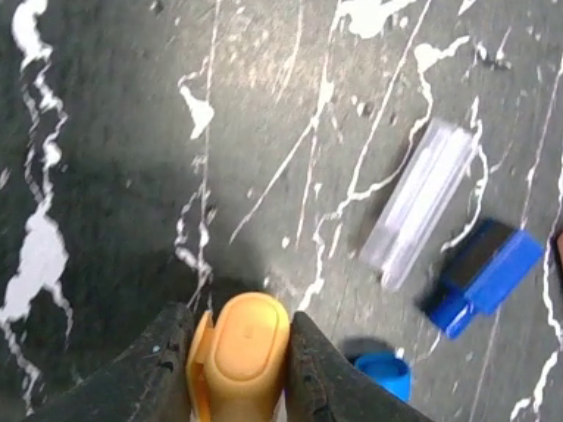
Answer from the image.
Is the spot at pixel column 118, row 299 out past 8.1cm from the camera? Yes
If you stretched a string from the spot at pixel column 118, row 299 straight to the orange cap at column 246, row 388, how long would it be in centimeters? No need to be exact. 5cm
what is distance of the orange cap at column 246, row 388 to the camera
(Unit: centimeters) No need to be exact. 12cm
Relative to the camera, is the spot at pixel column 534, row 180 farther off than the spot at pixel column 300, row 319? Yes
